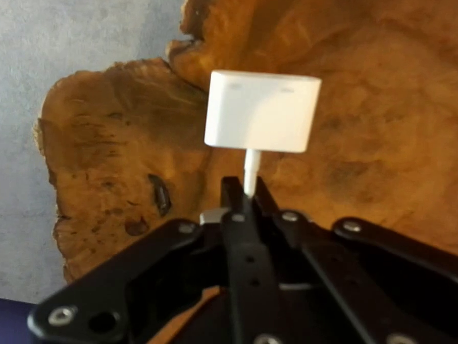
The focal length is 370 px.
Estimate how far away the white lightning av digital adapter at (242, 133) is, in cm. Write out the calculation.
Actual span: about 3.7 cm
Edges: (205, 129), (308, 140)
Span in the image = sqrt((308 - 205)^2 + (140 - 129)^2) = 104 px
Depth = focal length * actual span / span in the image = 370 * 3.7 / 104 = 13.2 cm
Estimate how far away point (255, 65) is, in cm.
19.4
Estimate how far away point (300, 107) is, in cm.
12.9
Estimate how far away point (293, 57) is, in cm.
19.6
